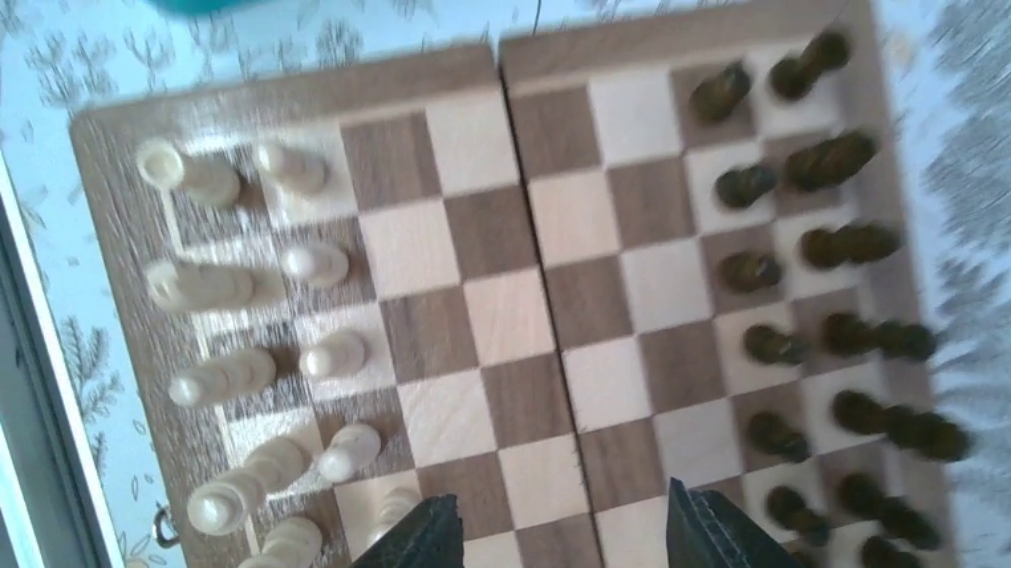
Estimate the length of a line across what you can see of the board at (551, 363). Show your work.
True size ≈ 28.6 cm
Edges: (150, 425), (919, 308)
Size in pixels = √((919 - 150)² + (425 - 308)²) = 778 px
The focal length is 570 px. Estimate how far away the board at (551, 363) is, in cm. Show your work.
Depth = focal length · true size / size in pixels = 570 · 28.6 / 778 = 21.0 cm
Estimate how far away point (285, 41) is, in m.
0.215
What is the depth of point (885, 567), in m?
0.214
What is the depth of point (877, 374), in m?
0.221
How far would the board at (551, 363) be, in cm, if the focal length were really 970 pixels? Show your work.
Depth = focal length · true size / size in pixels = 970 · 28.6 / 778 = 35.7 cm
